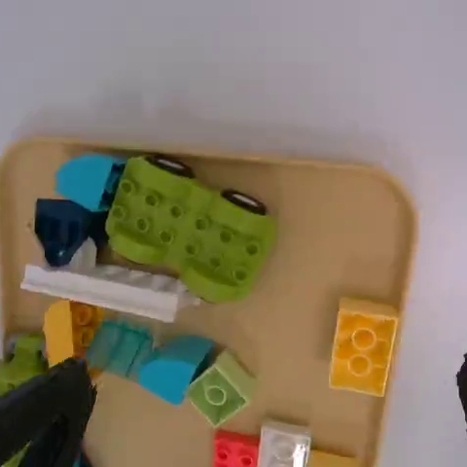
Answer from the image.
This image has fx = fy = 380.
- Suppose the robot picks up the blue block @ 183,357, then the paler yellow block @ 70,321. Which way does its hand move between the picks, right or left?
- Left.
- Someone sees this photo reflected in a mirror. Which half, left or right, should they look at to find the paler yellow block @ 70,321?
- Right.
